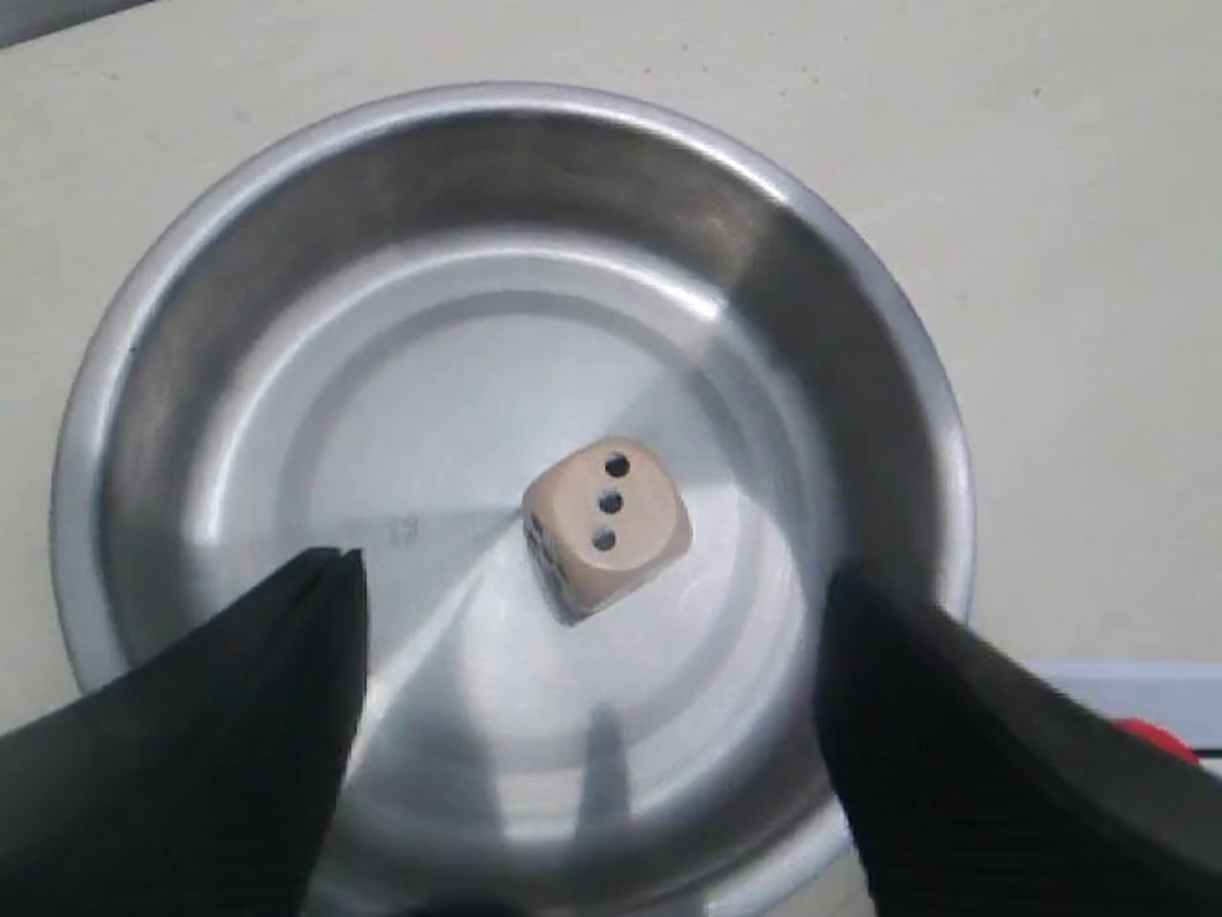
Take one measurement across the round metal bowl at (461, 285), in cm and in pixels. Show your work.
Real size ≈ 17.6 cm
Edge pixels: (54, 502), (970, 497)
Size in the image = √((970 − 54)² + (502 − 497)²) = 916 px
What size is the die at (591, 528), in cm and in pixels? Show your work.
Real size ≈ 3.7 cm
Edge pixels: (535, 561), (673, 482)
Size in the image = √((673 − 535)² + (561 − 482)²) = 159 px
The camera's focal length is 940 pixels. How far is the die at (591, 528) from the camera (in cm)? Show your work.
Depth = focal length × real size ÷ size in the image = 940 × 3.7 ÷ 159 = 21.9 cm
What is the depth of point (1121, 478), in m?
0.257
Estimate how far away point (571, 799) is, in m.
0.203
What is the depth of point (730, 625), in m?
0.223
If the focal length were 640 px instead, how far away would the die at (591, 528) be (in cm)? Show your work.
Depth = focal length × real size ÷ size in the image = 640 × 3.7 ÷ 159 = 14.9 cm
